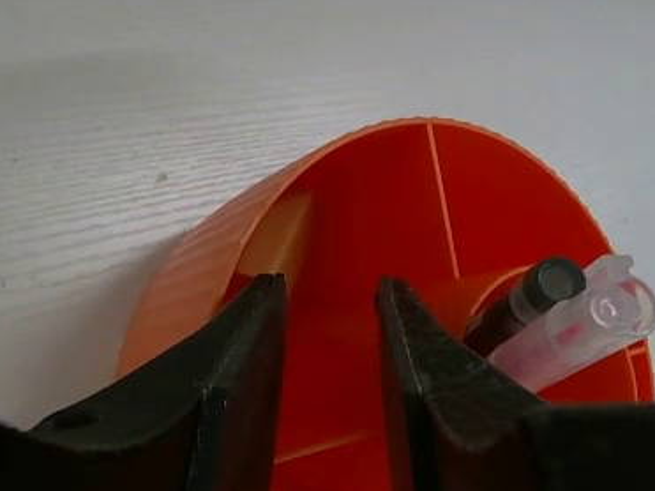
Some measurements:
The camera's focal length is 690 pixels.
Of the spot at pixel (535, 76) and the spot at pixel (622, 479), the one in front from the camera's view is the spot at pixel (622, 479).
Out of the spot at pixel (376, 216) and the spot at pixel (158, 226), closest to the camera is the spot at pixel (376, 216).
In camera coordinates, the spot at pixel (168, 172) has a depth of 24.2 cm.
